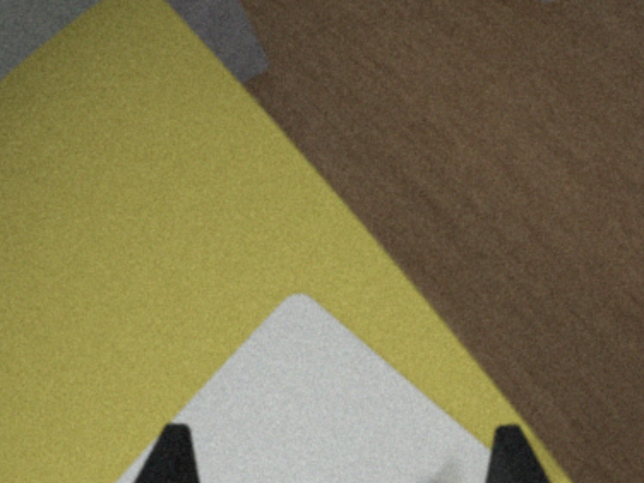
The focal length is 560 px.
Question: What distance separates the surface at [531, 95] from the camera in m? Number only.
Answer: 1.47

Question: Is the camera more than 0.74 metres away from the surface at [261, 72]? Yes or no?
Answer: yes

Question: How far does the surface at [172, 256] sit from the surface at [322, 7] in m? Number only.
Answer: 1.60

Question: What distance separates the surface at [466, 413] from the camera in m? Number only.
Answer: 0.36

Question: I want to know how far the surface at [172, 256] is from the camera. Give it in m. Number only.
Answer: 0.49

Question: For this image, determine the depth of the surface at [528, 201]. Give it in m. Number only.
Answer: 1.32

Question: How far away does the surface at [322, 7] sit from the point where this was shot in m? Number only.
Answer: 1.85

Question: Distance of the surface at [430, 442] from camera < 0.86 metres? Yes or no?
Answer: yes

